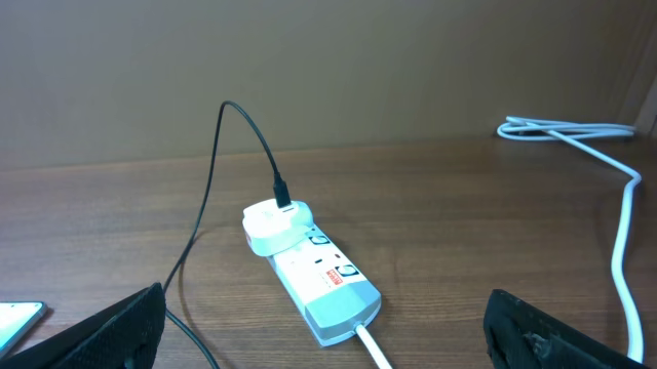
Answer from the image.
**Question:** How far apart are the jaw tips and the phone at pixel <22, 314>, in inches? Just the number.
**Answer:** 14.7

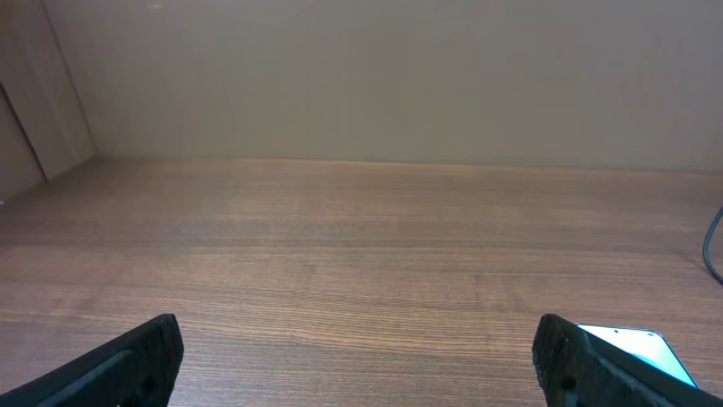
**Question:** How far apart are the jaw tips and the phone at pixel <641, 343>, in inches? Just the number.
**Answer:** 12.3

